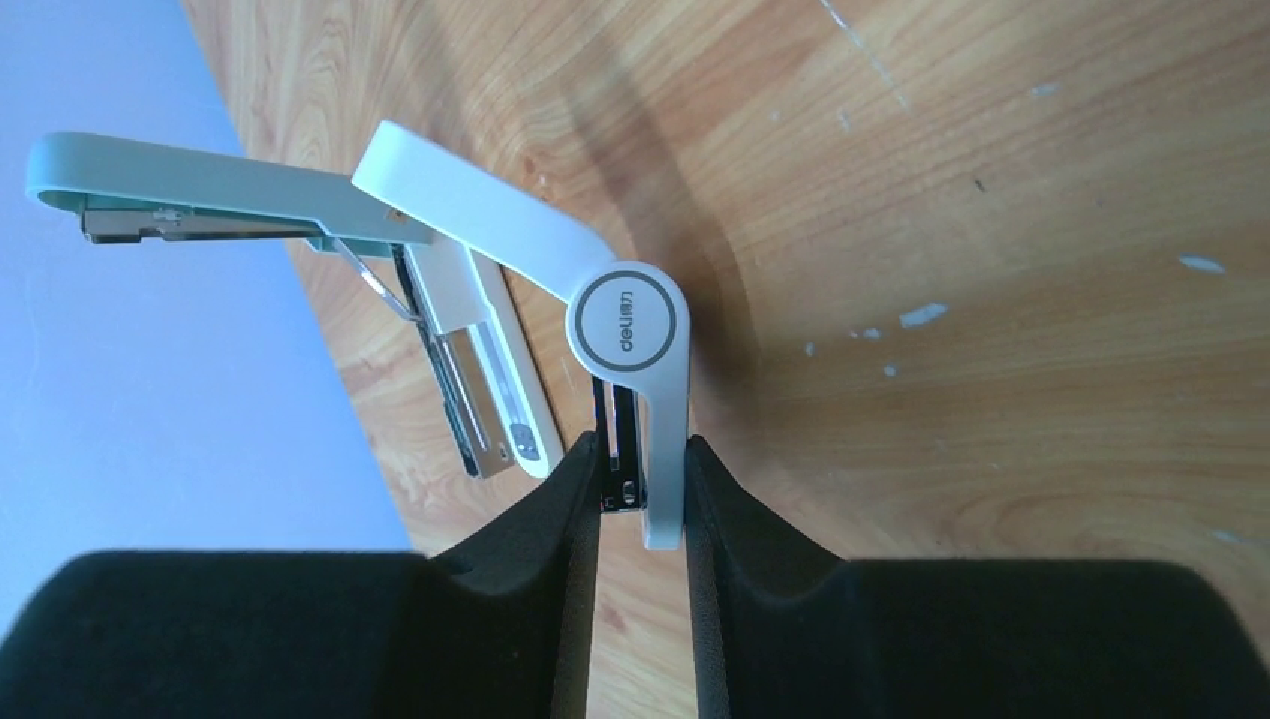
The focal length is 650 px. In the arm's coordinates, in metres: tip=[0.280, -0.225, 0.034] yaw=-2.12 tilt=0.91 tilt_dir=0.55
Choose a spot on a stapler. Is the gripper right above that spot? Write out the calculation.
Stapler: at (494, 222)
Going straight down, the gripper lands at: (643, 446)
Gap right in the picture ≈ -0.030 m
Gap up in the picture ≈ 0.049 m
Picture right, in the arm's axes = (cos(yaw), sin(yaw)) = (cos(-2.12), sin(-2.12)) = (-0.522, -0.853)
Picture up, in the arm's axes = (-sin(yaw), cos(yaw)) = (0.853, -0.522)
Move = gap right · picture right + gap up · picture up = -0.030 · (-0.522, -0.853) + 0.049 · (0.853, -0.522) = (0.057, 0.000) m
New position = tip + move = (0.280, -0.225) + (0.057, 0.000) = (0.337, -0.225) m
Length of the move = √(0.057² + 0.000²) = 0.057 m
Lined up (within 0.02 m)? 0.057 ≥ 0.02, so no
